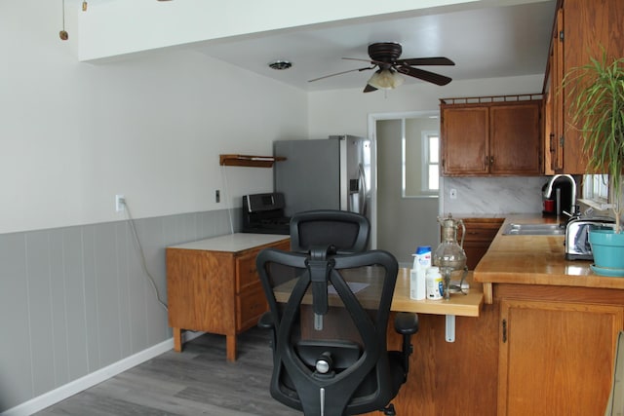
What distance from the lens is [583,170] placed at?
86.8 inches

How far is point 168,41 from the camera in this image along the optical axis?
9.61 ft

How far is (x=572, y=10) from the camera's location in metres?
2.16

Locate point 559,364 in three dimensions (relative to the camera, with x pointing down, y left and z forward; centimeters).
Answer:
(65, -102, 213)

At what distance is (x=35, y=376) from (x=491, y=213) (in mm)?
4575

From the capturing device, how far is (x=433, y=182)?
7.34 meters

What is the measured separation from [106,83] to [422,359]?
260cm

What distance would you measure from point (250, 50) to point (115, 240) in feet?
6.17

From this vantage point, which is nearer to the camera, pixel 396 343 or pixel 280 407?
pixel 396 343

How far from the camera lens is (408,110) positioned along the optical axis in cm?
587

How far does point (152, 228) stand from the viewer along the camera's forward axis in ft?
12.3

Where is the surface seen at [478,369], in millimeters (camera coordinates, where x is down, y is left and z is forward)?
(700, -719, 2240)

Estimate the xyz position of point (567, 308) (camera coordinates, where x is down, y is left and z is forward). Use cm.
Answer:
(41, -104, 210)

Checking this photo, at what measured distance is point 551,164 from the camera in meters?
2.90

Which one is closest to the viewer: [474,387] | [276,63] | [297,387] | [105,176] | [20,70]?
[297,387]

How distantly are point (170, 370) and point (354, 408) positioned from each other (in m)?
2.02

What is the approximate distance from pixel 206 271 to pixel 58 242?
101cm

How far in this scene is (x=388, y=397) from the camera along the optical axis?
6.20 feet

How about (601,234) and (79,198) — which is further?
(79,198)

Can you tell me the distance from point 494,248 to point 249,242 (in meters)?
1.89

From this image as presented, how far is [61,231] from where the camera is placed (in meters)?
3.05

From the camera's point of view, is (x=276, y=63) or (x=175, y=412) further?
(x=276, y=63)

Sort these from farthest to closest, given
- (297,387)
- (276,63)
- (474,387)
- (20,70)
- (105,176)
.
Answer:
1. (276,63)
2. (105,176)
3. (20,70)
4. (474,387)
5. (297,387)
